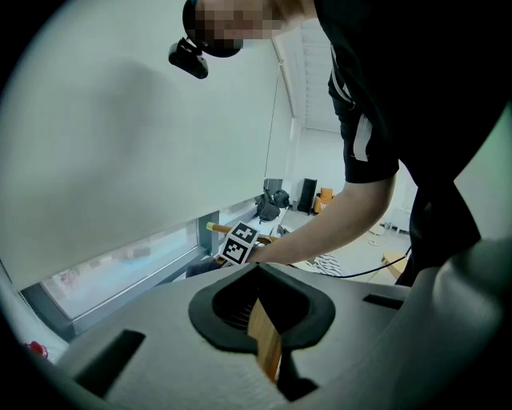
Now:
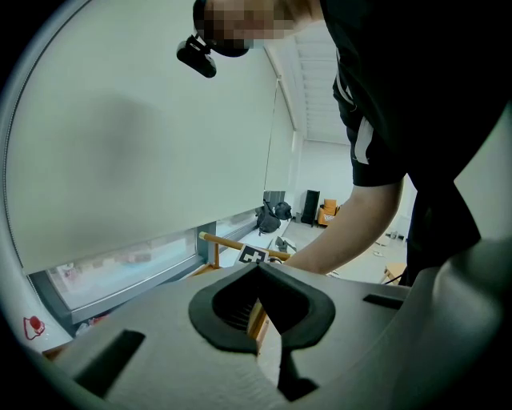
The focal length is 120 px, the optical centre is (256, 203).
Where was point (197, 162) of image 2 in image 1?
[200, 146]
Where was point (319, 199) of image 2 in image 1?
[316, 188]
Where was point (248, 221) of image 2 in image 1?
[247, 209]
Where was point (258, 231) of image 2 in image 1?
[258, 219]
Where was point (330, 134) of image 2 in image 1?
[328, 122]
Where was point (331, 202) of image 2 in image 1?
[328, 191]
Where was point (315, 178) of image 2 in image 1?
[312, 166]
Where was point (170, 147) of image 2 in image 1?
[172, 128]
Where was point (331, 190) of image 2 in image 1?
[327, 178]
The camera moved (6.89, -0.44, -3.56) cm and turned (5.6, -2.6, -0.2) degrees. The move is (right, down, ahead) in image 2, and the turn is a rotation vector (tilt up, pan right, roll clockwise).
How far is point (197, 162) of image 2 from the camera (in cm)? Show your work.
Same point in image 1: (200, 146)
Lens distortion: too large to triangulate
Estimated depth ≈ 53.7 cm
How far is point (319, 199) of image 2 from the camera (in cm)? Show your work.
Same point in image 1: (316, 188)
Lens distortion: small
Corrected for the turn = (316, 188) rotated by (-5.6, 2.6, 0.2) degrees = (323, 200)
Shift in x = 323 - 319 = 4 px, too small to triangulate
Estimated depth ≈ 359.8 cm
